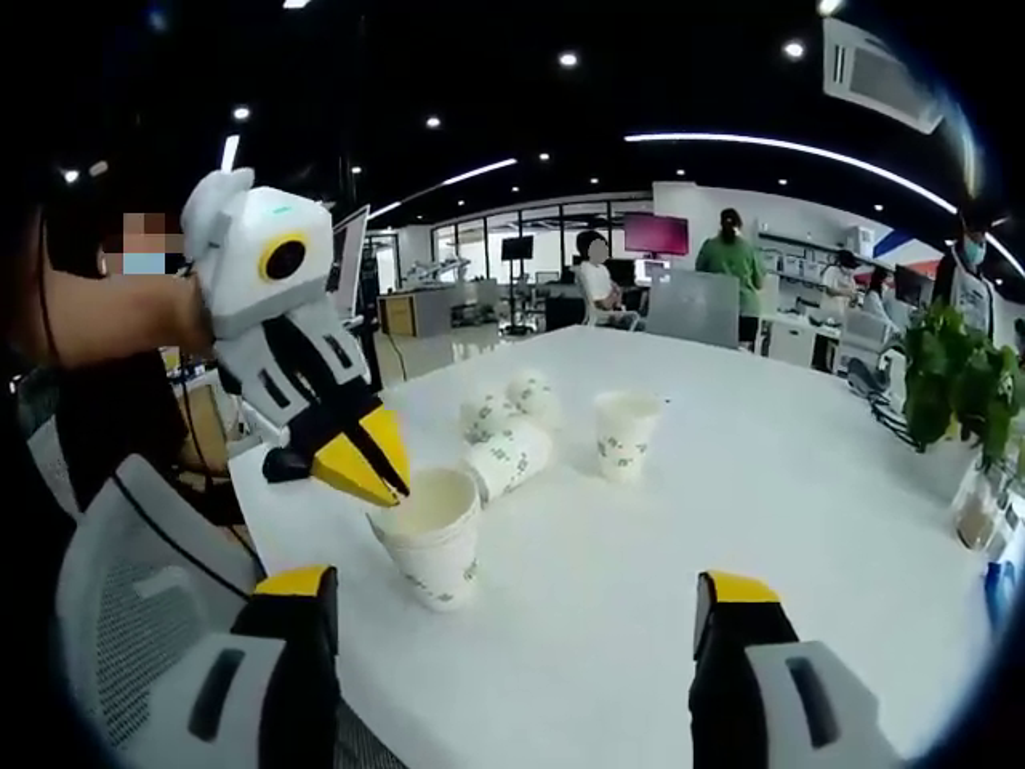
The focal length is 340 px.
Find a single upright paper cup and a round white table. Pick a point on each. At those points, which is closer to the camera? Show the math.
Single upright paper cup: at (622, 434), depth ≈ 33.0 cm
Round white table: at (771, 529), depth ≈ 25.4 cm
Compare the depths: 25.4 < 33.0
Answer: round white table
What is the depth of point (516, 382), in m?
0.494
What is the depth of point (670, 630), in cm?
18.5
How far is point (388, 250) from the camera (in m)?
5.054
